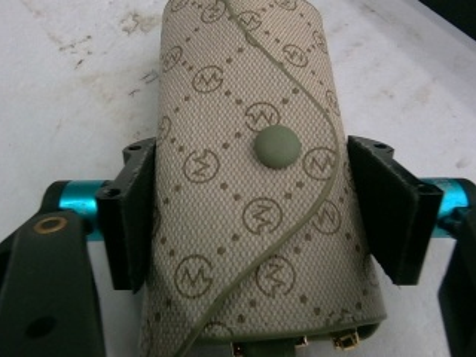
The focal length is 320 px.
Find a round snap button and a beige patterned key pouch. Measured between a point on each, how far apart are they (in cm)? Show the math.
Round snap button: at (275, 146), depth ≈ 7.1 cm
Beige patterned key pouch: at (252, 185), depth ≈ 7.1 cm
Difference across the image ≈ 1.0 cm
Depth difference = 7.1 − 7.1 = 0.0 cm
Distance = √(difference across the image² + depth difference²) = √(1.0² + 0.0²) = 1.0 cm
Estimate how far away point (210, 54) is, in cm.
8.5
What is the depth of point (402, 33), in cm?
13.8
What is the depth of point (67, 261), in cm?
5.2
